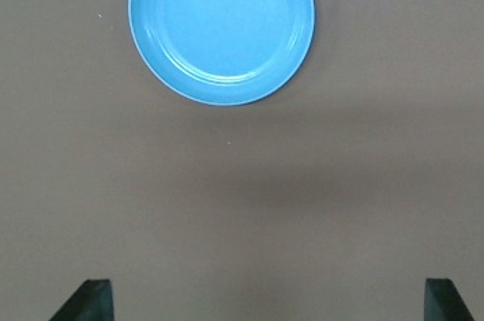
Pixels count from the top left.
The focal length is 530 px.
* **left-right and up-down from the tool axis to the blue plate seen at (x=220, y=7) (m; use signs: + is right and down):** [-0.081, -0.117]
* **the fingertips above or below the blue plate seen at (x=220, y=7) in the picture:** below
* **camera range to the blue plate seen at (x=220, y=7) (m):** 0.570
